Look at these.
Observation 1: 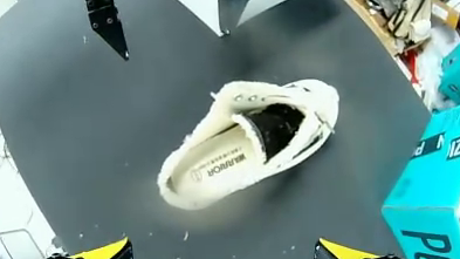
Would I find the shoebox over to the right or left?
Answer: right
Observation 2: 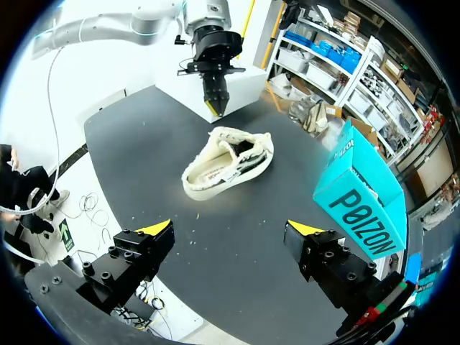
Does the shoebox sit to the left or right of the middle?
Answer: right
